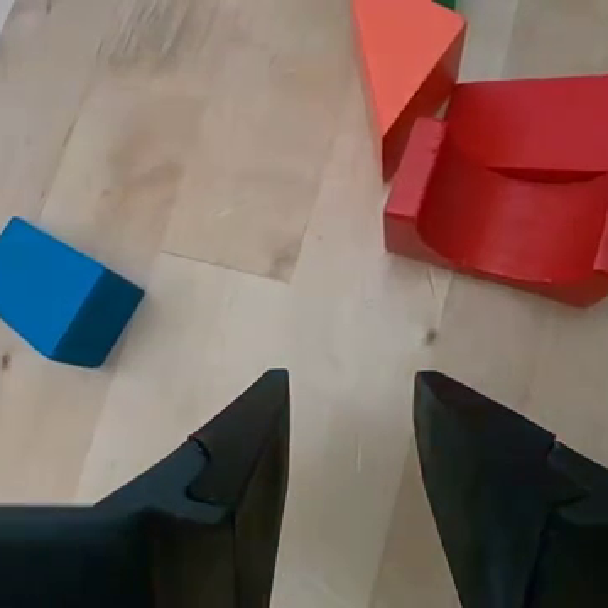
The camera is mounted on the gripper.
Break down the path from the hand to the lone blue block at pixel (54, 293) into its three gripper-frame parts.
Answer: 8.1 centimeters left, 0.6 centimeters up and 5.3 centimeters forward.
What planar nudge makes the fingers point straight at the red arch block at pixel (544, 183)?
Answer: It needs 5.8 centimeters right and 3.6 centimeters up.
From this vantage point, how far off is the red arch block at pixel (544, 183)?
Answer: About 15.2 centimeters from the camera.
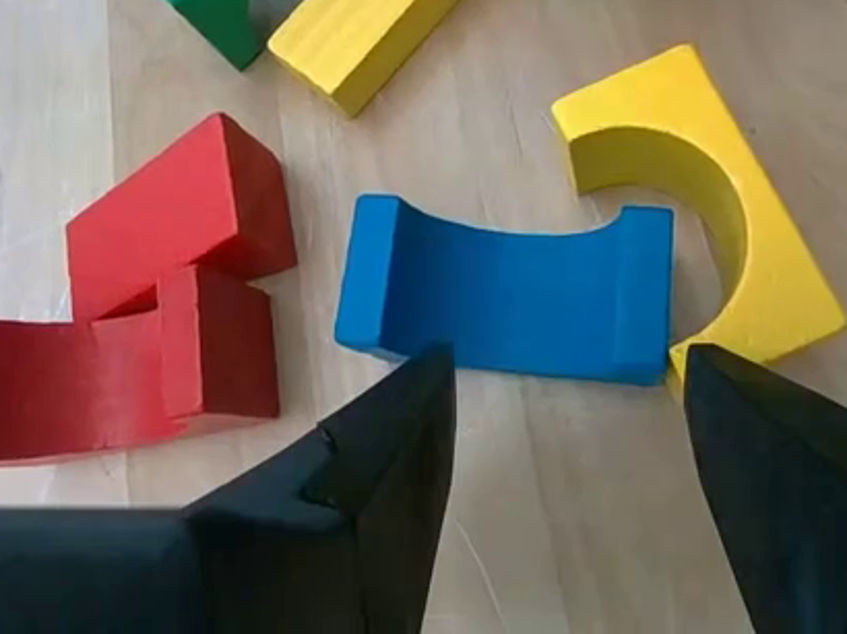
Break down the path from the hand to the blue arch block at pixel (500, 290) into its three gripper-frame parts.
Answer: 1.2 centimeters left, 0.4 centimeters up and 3.1 centimeters forward.
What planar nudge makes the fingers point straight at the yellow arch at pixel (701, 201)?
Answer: It needs 2.9 centimeters right and 2.1 centimeters up.
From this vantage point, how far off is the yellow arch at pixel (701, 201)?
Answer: About 13.7 centimeters from the camera.
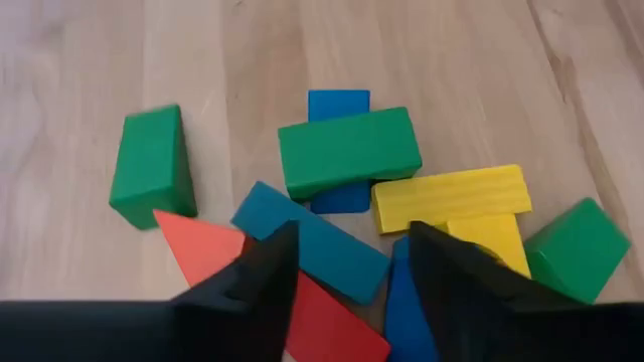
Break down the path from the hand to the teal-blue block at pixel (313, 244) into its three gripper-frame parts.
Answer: 1.5 centimeters left, 1.9 centimeters down and 3.1 centimeters forward.
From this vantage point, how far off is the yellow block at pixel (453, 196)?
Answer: About 15.0 centimeters from the camera.
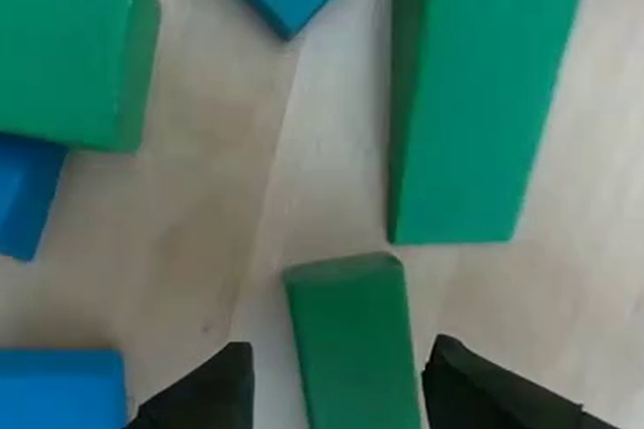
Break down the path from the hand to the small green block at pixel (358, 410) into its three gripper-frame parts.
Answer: 0.4 centimeters right, 1.5 centimeters down and 0.7 centimeters forward.
